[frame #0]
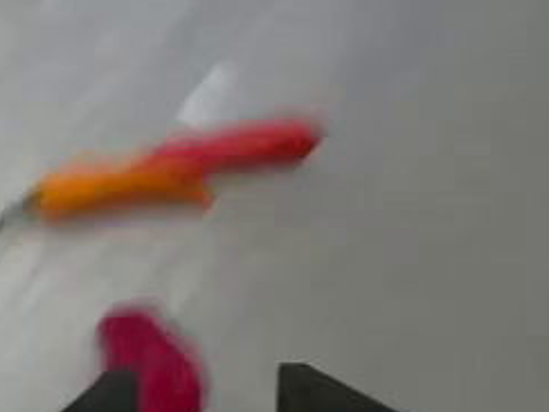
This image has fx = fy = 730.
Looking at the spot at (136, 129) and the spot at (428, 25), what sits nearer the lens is the spot at (136, 129).
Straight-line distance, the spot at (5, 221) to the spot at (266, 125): 8.4cm.
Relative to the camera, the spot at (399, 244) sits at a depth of 24.1cm.
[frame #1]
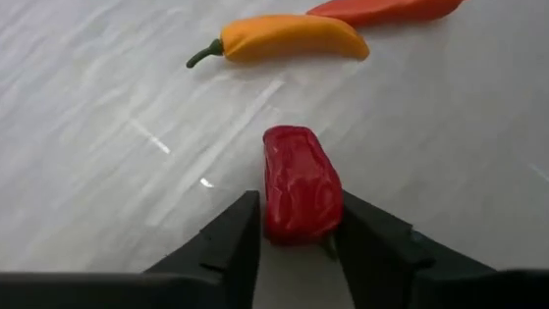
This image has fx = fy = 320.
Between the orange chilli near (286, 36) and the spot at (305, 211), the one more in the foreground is the spot at (305, 211).
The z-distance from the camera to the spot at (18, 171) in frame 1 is 10.3cm.
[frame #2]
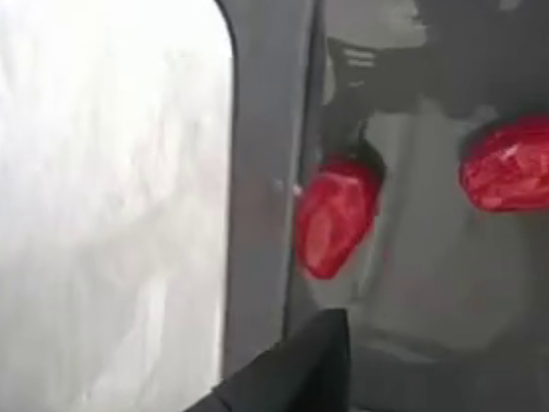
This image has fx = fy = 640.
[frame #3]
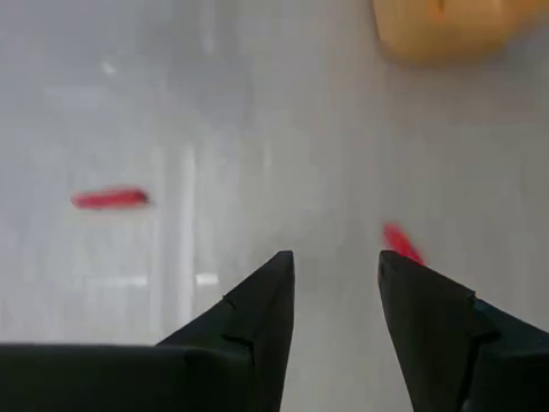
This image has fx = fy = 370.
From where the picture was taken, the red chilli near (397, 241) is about 29.2cm away.
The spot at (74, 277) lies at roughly 28.9cm from the camera.
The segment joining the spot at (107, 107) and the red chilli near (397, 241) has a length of 25.5cm.
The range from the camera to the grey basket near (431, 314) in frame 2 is 22.9cm.
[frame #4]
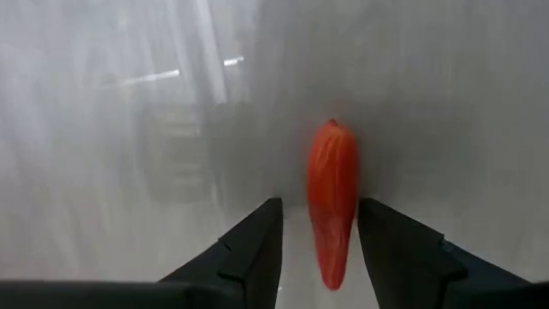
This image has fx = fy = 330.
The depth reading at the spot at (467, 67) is 9.5cm.
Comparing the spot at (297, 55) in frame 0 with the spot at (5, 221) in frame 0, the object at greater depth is the spot at (297, 55) in frame 0.
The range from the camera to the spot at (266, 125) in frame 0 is 22.9cm.
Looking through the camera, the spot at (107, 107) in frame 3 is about 30.6cm away.
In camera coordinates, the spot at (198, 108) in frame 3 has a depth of 30.6cm.
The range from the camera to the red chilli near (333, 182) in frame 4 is 9.5cm.
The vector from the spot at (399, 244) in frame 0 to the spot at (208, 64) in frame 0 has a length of 8.4cm.
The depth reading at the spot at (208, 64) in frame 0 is 24.1cm.
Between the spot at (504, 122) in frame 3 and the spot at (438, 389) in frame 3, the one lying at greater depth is the spot at (504, 122) in frame 3.
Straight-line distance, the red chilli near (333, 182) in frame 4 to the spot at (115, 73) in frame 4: 7.1cm.
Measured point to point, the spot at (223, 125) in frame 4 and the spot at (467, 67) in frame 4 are 7.5cm apart.
